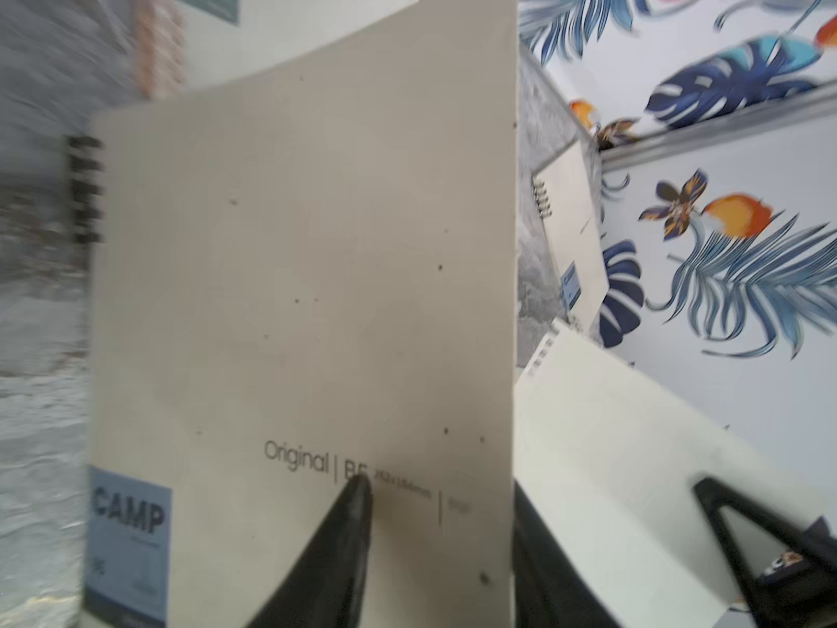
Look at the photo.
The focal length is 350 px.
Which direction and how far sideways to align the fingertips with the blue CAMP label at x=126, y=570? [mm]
left by 126 mm
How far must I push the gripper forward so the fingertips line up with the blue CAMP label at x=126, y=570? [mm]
19 mm
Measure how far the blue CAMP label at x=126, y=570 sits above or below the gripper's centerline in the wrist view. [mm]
down by 70 mm
